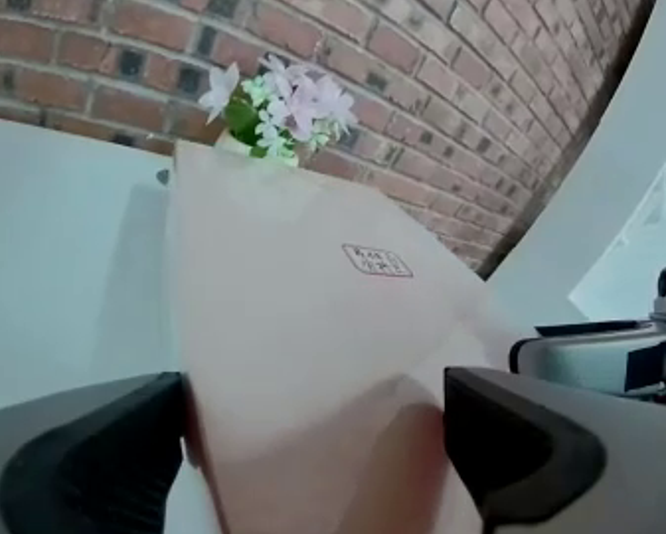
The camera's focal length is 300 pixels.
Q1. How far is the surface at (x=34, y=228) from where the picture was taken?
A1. Roughly 18.8 cm.

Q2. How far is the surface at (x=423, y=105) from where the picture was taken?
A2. Roughly 51.3 cm.

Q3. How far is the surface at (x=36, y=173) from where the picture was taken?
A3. Roughly 22.4 cm.

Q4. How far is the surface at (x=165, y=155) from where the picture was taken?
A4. Roughly 39.1 cm.

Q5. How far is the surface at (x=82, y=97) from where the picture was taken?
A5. Roughly 28.3 cm.

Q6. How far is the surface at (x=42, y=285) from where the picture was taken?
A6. Roughly 16.5 cm.

